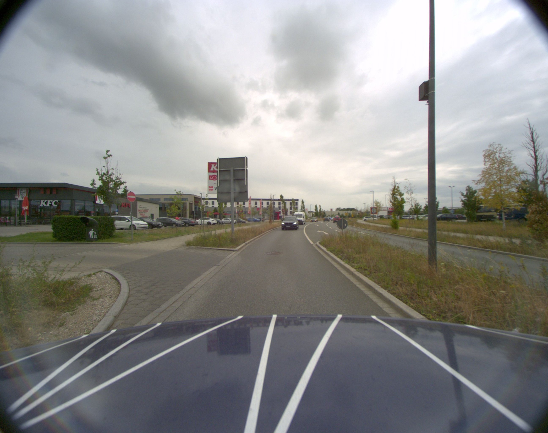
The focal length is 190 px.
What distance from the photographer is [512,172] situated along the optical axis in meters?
15.0

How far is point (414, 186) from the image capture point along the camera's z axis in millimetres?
27776

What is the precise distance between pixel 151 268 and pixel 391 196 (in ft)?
66.9

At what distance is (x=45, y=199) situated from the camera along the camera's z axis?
31.6m

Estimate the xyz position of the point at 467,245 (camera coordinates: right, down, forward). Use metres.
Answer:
(9.90, 1.39, 9.89)

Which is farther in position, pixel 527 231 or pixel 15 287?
pixel 527 231

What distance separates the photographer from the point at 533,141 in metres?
7.87

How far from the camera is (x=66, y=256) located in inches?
301

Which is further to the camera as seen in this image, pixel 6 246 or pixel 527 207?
pixel 6 246

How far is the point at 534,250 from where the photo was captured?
766 centimetres

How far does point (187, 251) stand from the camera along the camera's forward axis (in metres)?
9.28

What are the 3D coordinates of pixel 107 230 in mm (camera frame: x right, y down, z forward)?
(-10791, 755, 12418)

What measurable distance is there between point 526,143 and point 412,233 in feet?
33.8

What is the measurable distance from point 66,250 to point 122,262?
496 cm

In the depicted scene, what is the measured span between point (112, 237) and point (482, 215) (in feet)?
132

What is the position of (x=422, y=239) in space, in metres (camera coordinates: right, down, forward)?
(9.89, 1.38, 12.91)

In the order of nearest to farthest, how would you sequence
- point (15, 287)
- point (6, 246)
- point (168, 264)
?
point (15, 287) → point (168, 264) → point (6, 246)

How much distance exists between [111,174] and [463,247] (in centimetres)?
2154

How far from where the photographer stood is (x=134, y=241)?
39.4 feet

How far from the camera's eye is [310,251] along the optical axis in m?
9.04

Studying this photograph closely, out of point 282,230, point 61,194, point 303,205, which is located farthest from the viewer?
point 303,205

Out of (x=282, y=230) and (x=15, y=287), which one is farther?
(x=282, y=230)

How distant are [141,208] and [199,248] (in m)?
47.7
